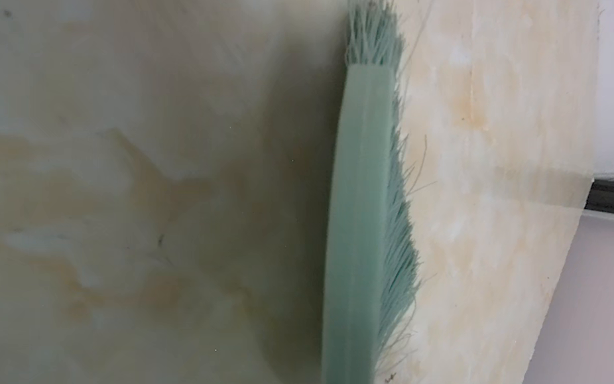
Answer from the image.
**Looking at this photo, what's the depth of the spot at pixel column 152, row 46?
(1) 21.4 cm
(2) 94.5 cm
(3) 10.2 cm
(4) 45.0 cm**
(3) 10.2 cm

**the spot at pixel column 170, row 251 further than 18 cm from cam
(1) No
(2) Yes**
(1) No

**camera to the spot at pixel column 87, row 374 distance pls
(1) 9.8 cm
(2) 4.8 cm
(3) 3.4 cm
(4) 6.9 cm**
(1) 9.8 cm

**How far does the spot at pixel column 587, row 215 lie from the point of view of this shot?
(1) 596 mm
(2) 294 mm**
(1) 596 mm

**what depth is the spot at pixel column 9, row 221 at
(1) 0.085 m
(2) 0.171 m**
(1) 0.085 m

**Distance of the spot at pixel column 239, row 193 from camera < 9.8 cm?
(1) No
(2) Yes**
(1) No

